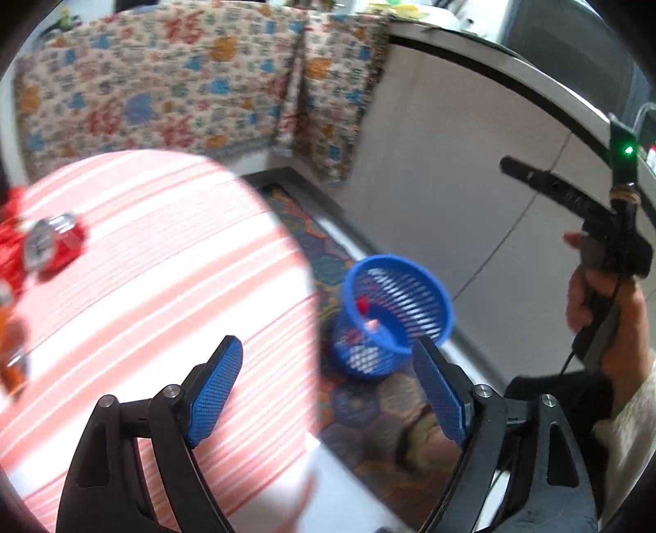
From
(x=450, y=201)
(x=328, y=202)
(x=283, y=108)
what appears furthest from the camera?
(x=328, y=202)

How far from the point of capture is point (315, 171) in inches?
36.47

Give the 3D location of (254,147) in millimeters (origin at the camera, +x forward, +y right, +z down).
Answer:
(864, -275, -475)

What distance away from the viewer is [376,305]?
2.307 ft

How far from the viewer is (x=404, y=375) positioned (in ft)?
2.197

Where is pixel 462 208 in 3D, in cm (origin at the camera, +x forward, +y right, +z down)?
(57.6, 34.8, -16.5)

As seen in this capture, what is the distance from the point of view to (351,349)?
581mm

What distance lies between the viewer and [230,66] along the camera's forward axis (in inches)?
21.37

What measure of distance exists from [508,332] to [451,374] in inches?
24.55

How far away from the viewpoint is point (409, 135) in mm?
629

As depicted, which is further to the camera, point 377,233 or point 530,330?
point 377,233

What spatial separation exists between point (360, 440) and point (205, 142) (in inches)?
39.31

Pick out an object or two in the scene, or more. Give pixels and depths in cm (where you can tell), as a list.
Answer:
- floral cloth [172,86]: 46.7 cm
- crushed red can [53,244]
- pink striped tablecloth [164,265]
- blue mesh waste basket [395,315]

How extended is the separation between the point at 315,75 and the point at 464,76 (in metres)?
0.474

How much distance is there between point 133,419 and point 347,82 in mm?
896

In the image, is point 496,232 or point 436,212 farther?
point 436,212

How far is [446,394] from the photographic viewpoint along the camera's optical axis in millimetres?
75

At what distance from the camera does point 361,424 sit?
22.10 inches
